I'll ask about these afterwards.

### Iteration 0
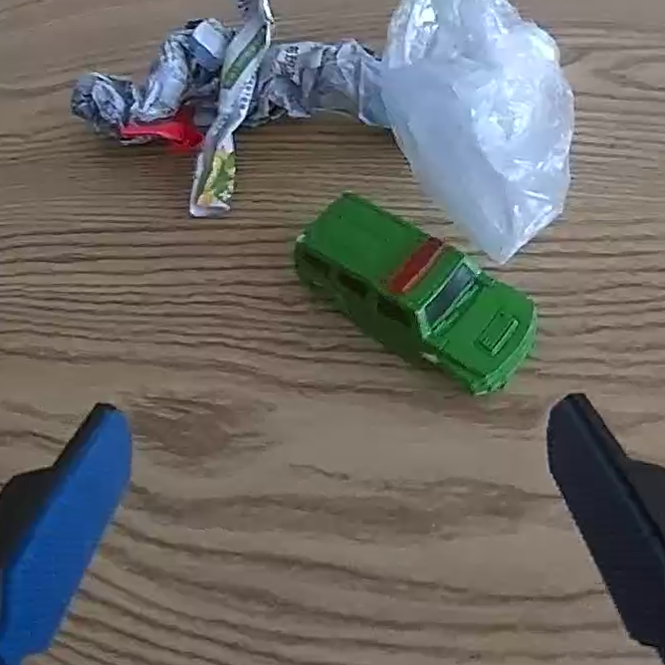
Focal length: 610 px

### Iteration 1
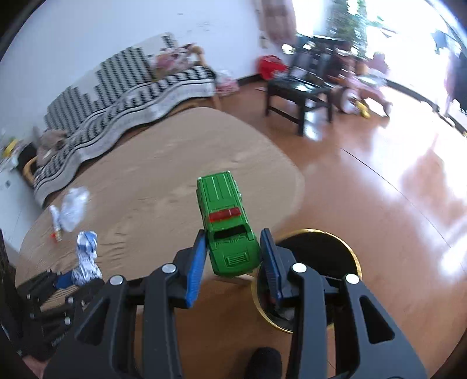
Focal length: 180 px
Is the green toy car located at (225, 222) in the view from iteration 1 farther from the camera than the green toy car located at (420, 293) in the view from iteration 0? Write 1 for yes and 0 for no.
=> 0
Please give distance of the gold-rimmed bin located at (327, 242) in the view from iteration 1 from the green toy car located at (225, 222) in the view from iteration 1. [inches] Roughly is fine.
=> 15
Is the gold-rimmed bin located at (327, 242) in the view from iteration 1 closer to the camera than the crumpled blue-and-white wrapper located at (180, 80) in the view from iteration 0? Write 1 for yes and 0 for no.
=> 0
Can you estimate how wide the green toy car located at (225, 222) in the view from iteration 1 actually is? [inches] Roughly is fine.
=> 1
